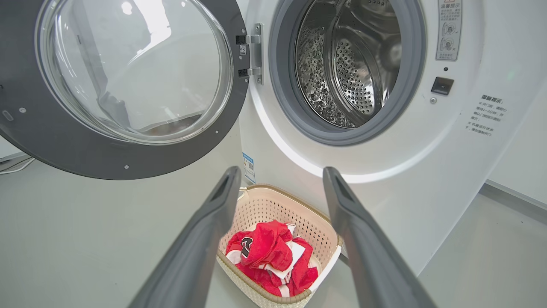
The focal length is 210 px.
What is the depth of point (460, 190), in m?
0.28
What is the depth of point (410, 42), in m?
0.27
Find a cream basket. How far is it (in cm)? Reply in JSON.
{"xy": [266, 204], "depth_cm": 57.6}
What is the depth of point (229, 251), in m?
0.51
